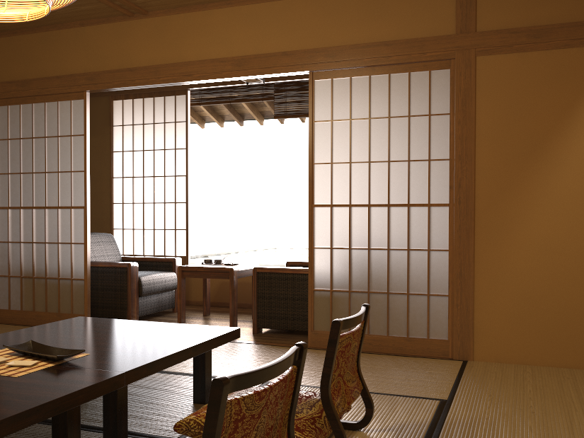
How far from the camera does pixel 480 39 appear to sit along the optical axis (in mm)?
3999

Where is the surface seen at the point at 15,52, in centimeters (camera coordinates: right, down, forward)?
(-234, -141, 529)

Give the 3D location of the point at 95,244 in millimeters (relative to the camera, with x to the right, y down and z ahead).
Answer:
(-1857, 242, 5901)

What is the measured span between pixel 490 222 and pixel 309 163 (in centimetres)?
128

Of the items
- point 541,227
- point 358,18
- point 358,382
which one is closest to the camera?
point 358,382

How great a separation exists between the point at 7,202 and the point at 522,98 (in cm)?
735

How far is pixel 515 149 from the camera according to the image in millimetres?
3939

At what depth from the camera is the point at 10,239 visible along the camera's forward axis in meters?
8.23

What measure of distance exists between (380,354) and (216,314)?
2.17 m

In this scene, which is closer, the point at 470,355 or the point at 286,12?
the point at 470,355

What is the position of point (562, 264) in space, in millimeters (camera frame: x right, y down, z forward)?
(1642, 276, 3846)

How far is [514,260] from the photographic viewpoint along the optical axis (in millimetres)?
3942

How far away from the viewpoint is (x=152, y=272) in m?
5.79

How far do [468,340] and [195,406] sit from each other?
190cm

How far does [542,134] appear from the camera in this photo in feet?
12.8

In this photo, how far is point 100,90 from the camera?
5.05 meters

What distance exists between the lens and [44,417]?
184 centimetres

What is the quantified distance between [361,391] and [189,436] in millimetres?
744

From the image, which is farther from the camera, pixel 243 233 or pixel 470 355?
pixel 243 233

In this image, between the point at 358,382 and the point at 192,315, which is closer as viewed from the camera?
the point at 358,382

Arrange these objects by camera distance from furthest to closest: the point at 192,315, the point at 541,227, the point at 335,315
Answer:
the point at 335,315, the point at 192,315, the point at 541,227

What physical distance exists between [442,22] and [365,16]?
0.51 meters

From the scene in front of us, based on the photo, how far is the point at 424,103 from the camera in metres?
7.55
